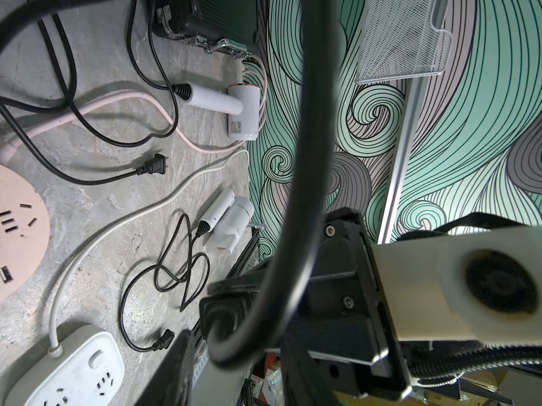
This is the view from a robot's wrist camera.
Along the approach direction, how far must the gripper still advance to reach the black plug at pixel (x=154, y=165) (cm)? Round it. 27 cm.
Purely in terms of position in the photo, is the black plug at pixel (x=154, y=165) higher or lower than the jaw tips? Higher.
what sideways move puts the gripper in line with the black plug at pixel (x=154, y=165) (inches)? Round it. Left: 5 in.
